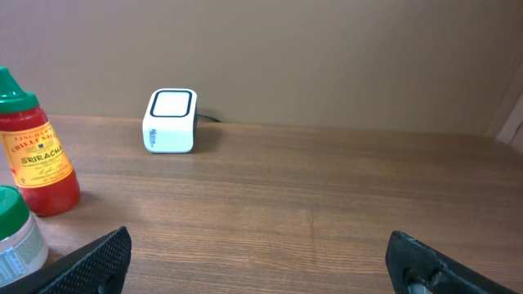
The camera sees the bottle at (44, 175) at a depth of 12.3 inches.
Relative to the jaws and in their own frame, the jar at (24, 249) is 8.5 inches to the left, 4.6 inches down and 4.2 inches forward.
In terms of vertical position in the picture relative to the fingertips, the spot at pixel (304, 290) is further down.
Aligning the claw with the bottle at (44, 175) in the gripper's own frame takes 10.1 inches to the left and 3.6 inches down.
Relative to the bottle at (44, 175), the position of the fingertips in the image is lower.
